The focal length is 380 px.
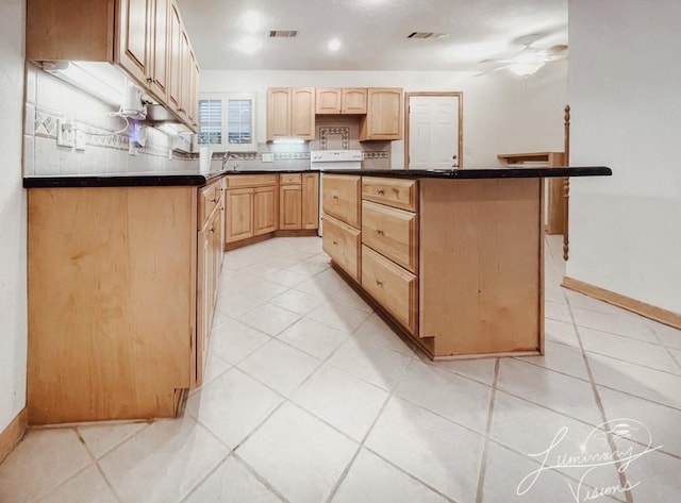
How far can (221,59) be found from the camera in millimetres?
4961

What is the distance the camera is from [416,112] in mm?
5867

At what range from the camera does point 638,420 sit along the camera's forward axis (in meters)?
1.23

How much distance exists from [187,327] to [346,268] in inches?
61.7

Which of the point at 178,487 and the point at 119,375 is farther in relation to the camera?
the point at 119,375

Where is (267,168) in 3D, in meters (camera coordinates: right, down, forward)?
(-1.10, -1.25, 5.69)

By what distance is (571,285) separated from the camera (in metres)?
2.72

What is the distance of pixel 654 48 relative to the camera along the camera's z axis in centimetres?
208

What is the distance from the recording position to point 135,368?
1.25 meters

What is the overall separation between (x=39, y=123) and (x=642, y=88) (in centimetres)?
292

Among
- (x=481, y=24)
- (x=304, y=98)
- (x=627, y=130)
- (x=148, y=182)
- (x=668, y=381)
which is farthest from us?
(x=304, y=98)

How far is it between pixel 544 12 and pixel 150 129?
3.86m

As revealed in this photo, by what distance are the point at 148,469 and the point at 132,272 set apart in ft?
1.90

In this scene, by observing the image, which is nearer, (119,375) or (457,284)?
(119,375)

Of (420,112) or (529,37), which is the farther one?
(420,112)

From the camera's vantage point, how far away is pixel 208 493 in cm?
96

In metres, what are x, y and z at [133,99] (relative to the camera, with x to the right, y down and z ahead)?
(-1.12, -0.82, 2.04)

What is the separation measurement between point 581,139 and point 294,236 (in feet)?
11.5

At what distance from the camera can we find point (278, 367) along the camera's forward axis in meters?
1.63

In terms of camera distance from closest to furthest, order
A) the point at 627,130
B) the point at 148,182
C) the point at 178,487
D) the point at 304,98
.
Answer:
1. the point at 178,487
2. the point at 148,182
3. the point at 627,130
4. the point at 304,98

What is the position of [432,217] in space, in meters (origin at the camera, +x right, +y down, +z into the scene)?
(0.39, -0.14, 1.59)

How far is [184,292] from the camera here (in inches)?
49.1

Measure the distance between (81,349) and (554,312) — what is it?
2.37 m
